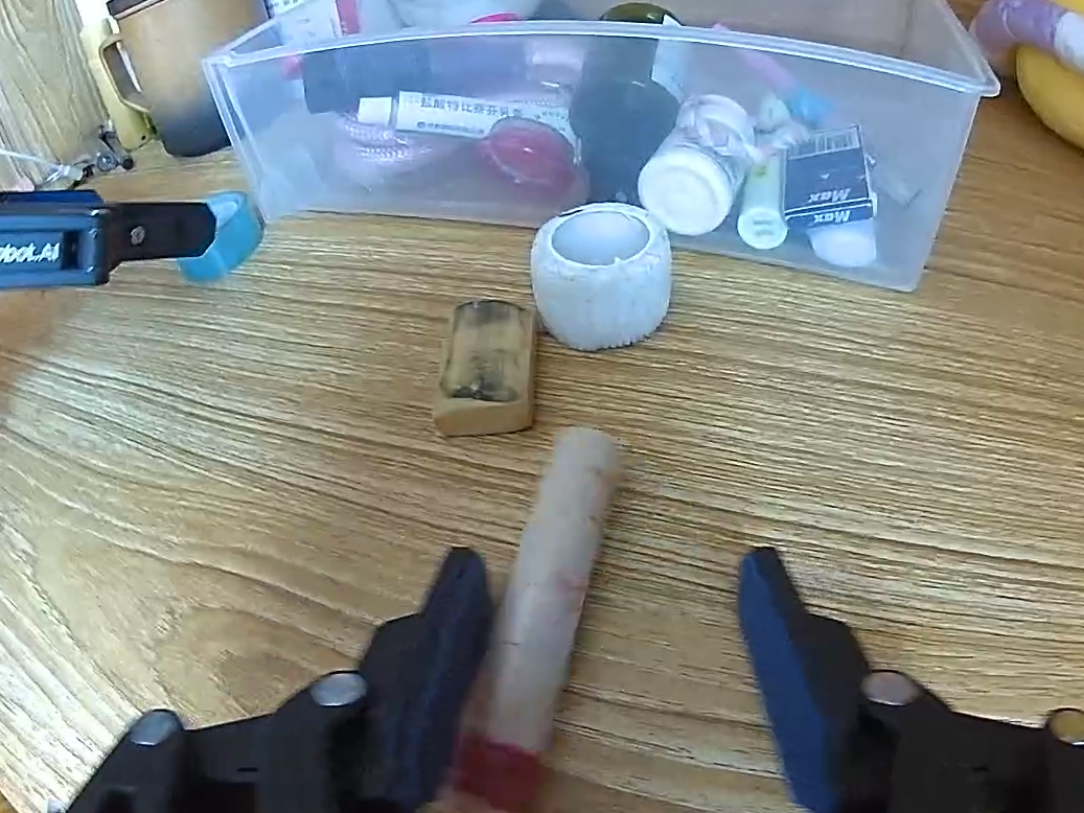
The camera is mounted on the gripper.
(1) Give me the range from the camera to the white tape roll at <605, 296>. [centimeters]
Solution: 15.9
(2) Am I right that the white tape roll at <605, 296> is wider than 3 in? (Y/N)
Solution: N
